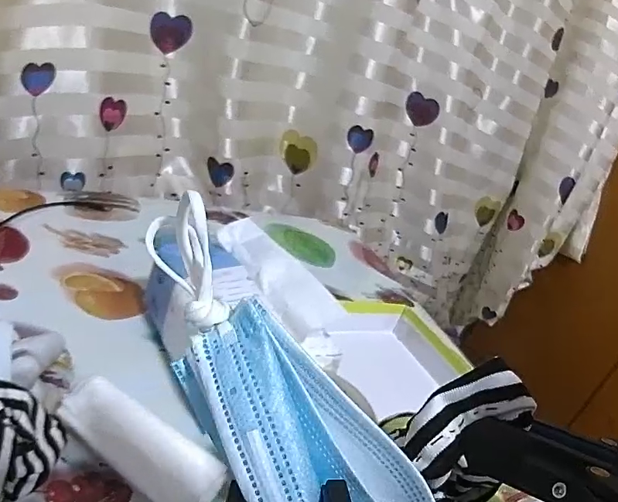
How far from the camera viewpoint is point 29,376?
8.69 inches

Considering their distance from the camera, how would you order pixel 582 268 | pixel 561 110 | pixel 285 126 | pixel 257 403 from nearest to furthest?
1. pixel 257 403
2. pixel 285 126
3. pixel 561 110
4. pixel 582 268

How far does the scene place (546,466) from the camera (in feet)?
0.391

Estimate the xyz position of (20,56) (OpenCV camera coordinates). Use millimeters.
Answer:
(-353, -276, 498)

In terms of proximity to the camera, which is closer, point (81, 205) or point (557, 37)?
point (81, 205)

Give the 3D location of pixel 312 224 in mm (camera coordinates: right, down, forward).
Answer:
(4, -37, 671)

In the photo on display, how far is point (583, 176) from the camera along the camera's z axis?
0.932 m

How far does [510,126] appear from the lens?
920 millimetres

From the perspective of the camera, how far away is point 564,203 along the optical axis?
95.5 cm

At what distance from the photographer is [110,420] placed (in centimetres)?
23.0

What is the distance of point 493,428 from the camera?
0.137 meters

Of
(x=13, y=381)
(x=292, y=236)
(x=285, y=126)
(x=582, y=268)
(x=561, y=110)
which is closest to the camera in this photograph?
(x=13, y=381)

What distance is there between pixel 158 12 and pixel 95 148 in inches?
8.49

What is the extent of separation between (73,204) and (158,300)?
244 mm

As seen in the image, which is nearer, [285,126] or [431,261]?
[285,126]

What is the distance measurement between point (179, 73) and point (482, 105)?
1.847ft

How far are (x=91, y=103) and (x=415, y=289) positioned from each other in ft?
2.507

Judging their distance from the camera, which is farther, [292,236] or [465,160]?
[465,160]

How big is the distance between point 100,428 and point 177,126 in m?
0.559

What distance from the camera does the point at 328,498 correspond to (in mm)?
97

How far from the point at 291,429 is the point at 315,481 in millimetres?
14

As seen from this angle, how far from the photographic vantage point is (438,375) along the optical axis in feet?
1.408

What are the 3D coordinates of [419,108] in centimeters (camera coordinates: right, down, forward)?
(20.1, -27.0, 84.4)
